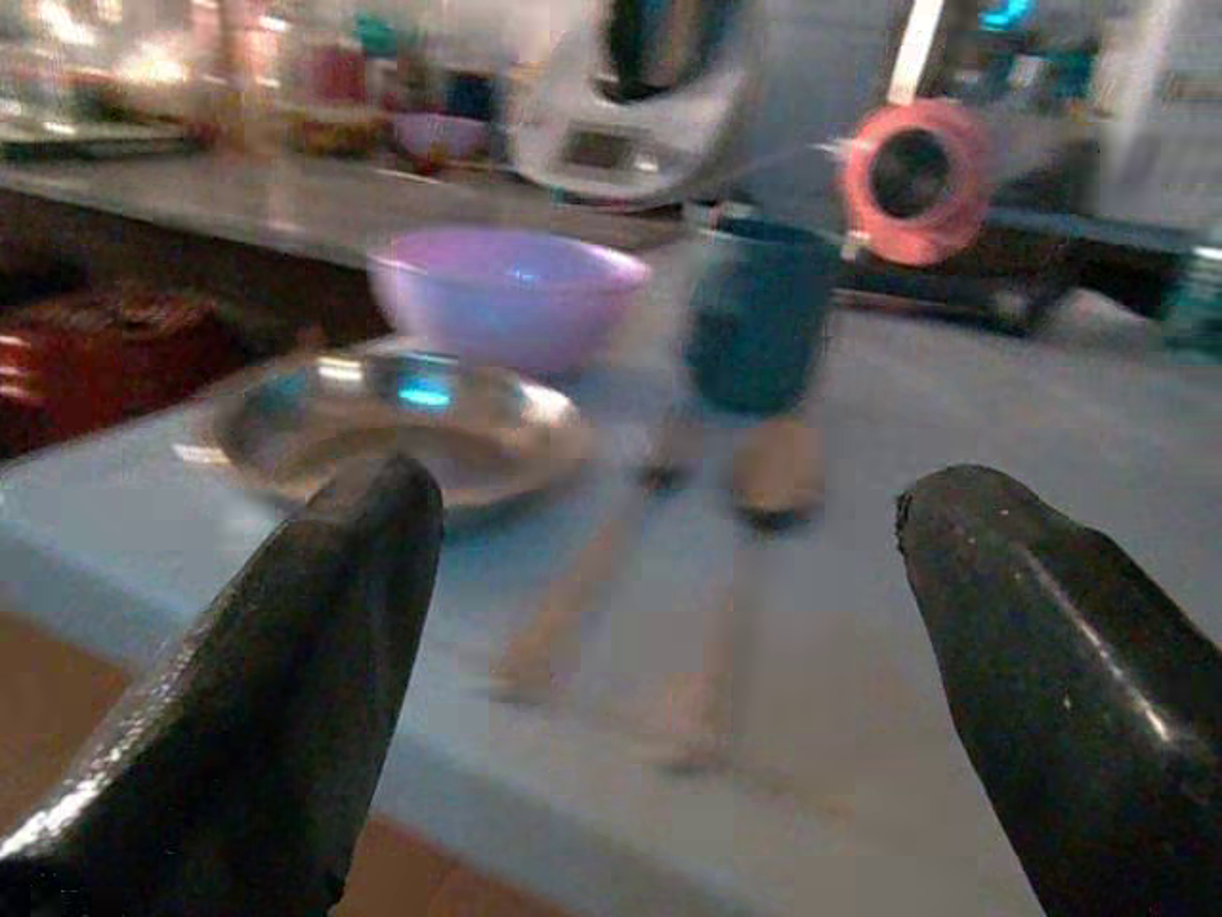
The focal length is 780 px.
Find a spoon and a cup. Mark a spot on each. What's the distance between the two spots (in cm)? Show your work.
Spoon: at (778, 463), depth ≈ 33.5 cm
Cup: at (760, 339), depth ≈ 37.4 cm
Offset in the image plane ≈ 5.9 cm
Depth offset = 37.4 - 33.5 = 3.9 cm
Distance = √(offset in the image plane² + depth offset²) = √(5.9² + 3.9²) = 7.1 cm
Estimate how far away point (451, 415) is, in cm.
34.1
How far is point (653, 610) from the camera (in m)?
0.247
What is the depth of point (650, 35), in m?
0.898
